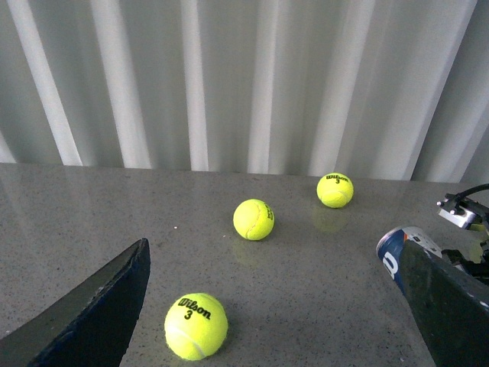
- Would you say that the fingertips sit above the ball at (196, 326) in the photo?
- Yep
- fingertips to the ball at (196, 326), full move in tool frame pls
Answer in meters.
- Left: 0.057 meters / down: 0.208 meters / forward: 0.120 meters
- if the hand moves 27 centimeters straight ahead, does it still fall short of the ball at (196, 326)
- Nope
